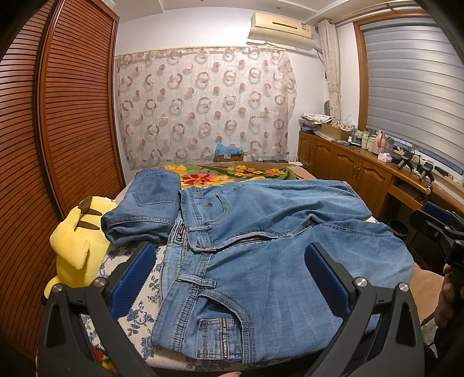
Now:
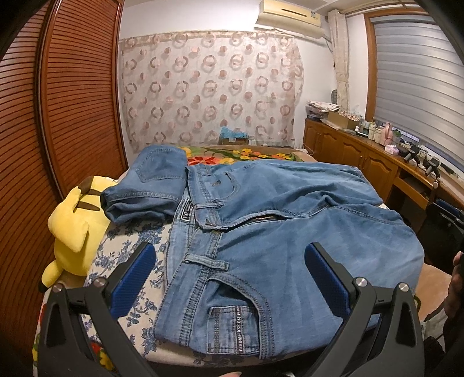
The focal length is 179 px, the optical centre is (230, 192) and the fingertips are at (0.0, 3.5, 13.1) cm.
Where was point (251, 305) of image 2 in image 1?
[236, 318]
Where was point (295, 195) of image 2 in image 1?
[281, 215]
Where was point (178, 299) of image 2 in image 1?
[172, 312]
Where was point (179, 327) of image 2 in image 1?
[173, 335]
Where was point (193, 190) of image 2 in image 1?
[186, 213]
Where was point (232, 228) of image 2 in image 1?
[220, 249]
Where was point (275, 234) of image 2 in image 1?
[260, 254]
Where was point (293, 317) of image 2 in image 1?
[273, 329]
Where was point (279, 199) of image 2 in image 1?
[265, 220]
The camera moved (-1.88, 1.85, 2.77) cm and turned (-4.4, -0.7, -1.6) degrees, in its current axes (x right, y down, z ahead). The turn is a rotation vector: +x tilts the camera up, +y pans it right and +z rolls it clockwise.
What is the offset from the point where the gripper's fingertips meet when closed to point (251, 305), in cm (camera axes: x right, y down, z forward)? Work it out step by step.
Match in image 1: (236, 318)
Lens distortion: too large to triangulate
Depth by eye ~ 17.8 cm
Right of the camera ~ 2.4 cm
Down from the camera ~ 13.2 cm
From the fingertips = (right, down, depth) - fingertips = (2.4, 13.2, 17.8) - (0.0, 3.5, 13.1) = (2.4, 9.7, 4.7) cm
Is that point where the fingertips would close? no
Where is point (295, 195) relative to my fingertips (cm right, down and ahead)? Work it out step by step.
Match in image 1: (281, 215)
Lens distortion: too large to triangulate
Depth by eye ~ 34.9 cm
Right of the camera ~ 13.1 cm
Down from the camera ~ 0.5 cm
From the fingertips = (right, down, depth) - fingertips = (13.1, 0.5, 34.9) - (0.0, 3.5, 13.1) = (13.1, -3.0, 21.8) cm
Is that point where the fingertips would close? no
